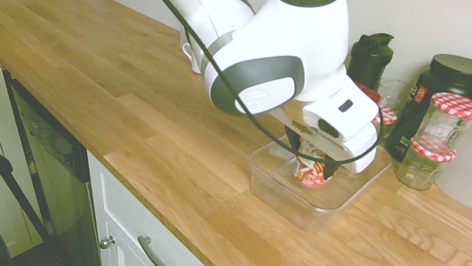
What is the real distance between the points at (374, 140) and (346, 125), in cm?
5.9
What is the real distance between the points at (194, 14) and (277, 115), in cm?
22.3
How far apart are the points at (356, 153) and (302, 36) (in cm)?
17.8
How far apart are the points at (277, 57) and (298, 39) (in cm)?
2.8
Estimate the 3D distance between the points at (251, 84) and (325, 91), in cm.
11.2
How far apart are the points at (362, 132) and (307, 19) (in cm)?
17.7
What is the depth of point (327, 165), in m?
0.57
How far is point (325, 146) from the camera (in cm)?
52.0
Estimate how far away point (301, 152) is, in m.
0.64
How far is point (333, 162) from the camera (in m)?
0.55
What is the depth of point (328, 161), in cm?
55.7
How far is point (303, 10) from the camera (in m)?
0.35
